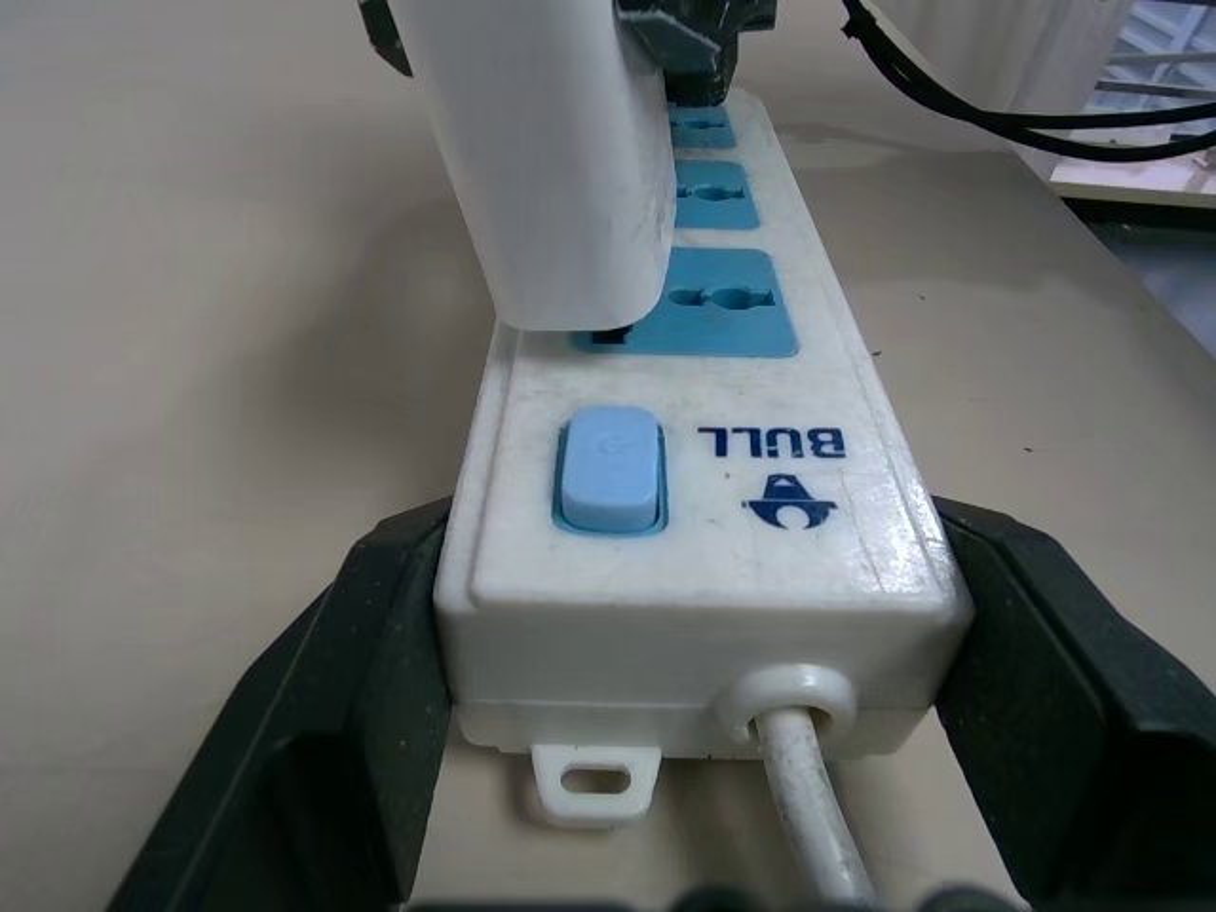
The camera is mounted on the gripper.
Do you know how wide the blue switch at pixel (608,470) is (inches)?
My estimate is 0.5 inches.

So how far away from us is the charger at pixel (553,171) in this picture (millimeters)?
The charger at pixel (553,171) sits about 78 millimeters away.

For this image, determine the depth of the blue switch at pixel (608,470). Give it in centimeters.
Roughly 8.5 centimeters from the viewpoint.

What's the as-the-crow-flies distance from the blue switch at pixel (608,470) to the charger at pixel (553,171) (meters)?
0.032 meters

